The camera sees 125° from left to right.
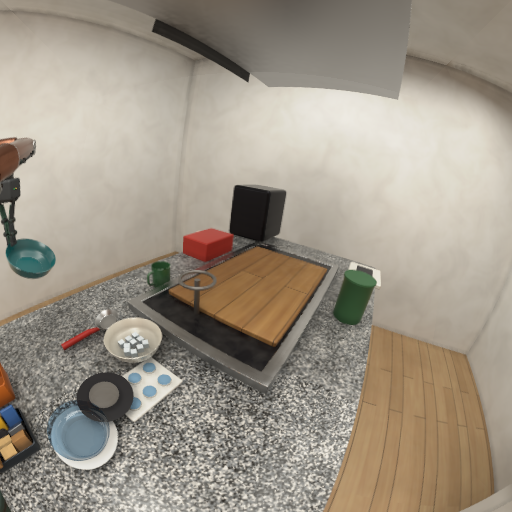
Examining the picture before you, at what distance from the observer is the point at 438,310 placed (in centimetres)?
196.2

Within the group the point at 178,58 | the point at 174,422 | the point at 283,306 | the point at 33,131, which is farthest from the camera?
the point at 178,58

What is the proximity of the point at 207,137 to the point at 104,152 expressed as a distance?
1333 millimetres

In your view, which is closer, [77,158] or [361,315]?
[361,315]

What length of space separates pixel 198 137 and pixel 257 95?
3.268 ft

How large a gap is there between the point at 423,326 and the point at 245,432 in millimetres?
2556

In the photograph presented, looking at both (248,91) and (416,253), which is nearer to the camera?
(416,253)

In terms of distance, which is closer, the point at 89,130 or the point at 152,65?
the point at 89,130

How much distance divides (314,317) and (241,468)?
651 mm

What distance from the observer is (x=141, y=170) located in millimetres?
2559

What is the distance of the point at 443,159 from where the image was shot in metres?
1.594

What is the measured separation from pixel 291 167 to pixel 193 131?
153.0 cm

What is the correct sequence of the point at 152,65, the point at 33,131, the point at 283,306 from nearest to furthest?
the point at 283,306
the point at 33,131
the point at 152,65

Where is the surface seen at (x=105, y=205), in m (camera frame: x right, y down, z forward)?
(-1.730, -0.580, 2.268)

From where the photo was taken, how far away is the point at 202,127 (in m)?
2.756

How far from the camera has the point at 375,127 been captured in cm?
184.0

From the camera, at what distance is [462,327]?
1.833m

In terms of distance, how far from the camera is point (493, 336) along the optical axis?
1428 millimetres

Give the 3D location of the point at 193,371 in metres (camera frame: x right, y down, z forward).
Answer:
(-0.173, 0.319, 0.578)

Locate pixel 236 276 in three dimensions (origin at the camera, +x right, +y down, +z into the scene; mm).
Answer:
(-87, 92, 1043)

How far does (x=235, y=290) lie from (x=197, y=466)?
0.667 m

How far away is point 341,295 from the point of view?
883 mm

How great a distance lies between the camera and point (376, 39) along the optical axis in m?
0.528
